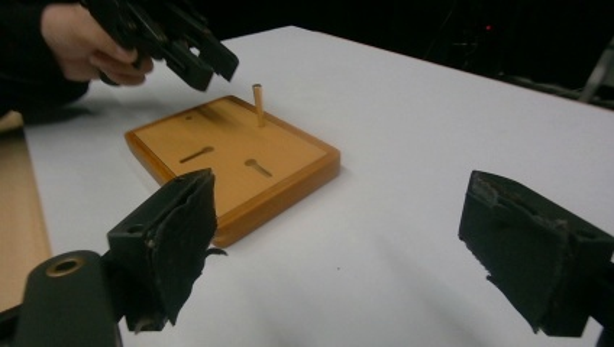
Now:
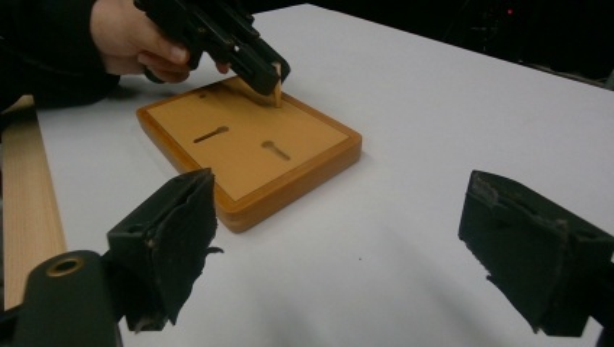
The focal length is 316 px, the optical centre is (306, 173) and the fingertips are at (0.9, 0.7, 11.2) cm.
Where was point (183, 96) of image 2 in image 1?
[168, 118]
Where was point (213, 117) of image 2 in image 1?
[198, 138]
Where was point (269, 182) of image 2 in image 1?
[252, 198]
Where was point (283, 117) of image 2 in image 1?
[265, 136]
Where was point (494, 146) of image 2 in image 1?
[469, 157]
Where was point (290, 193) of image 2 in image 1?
[272, 207]
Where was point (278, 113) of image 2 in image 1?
[260, 132]
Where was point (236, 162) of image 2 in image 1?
[220, 180]
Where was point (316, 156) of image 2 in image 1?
[296, 172]
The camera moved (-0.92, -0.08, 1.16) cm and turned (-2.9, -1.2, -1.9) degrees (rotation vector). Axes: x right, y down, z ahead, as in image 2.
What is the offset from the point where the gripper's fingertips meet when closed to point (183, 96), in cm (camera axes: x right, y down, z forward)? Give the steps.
Same point in image 1: (168, 118)
Lens distortion: small
Corrected for the turn = (168, 118) rotated by (2.9, 1.2, 1.9) degrees = (177, 97)
Parallax in x = 177 - 183 = -6 px, too small to triangulate
Depth ≈ 30.2 cm
Right of the camera ≈ -11.9 cm
Down from the camera ≈ -7.4 cm
From the fingertips = (right, down, depth) - fingertips = (-11.9, -7.4, 30.2) - (0.9, 0.7, 11.2) = (-12.8, -8.1, 19.0) cm
Would the fingertips close on that exact spot? no
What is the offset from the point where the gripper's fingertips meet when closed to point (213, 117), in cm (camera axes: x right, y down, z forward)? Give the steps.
Same point in image 1: (198, 138)
Lens distortion: small
Corrected for the turn = (198, 138) rotated by (2.9, 1.2, 1.9) degrees = (206, 119)
Parallax in x = 206 - 213 = -7 px, too small to triangulate
Depth ≈ 27.1 cm
Right of the camera = (x - centre x) · depth / focal length = (213 - 306) · 27.1 / 316 = -8.0 cm
Down from the camera = (y - centre y) · depth / focal length = (117 - 173) · 27.1 / 316 = -4.8 cm
From the fingertips = (right, down, depth) - fingertips = (-8.0, -4.8, 27.1) - (0.9, 0.7, 11.2) = (-8.9, -5.5, 15.9) cm
Would the fingertips close on that exact spot? no
